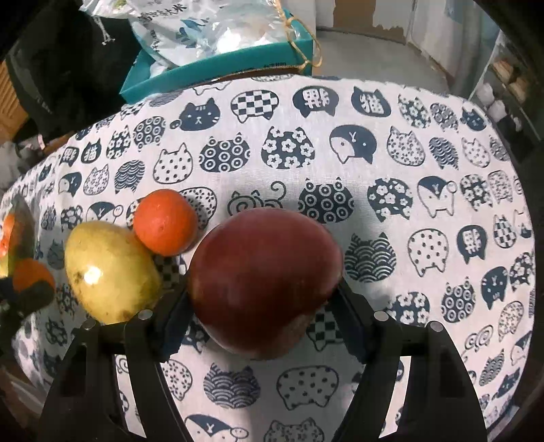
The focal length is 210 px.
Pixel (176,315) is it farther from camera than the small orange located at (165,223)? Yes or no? No
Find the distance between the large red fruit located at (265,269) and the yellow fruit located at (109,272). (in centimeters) 8.4
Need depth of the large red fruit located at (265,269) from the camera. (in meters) 0.078
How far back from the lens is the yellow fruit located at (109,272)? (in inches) 3.4
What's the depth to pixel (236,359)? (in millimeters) 114
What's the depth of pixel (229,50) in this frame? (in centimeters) 26.0
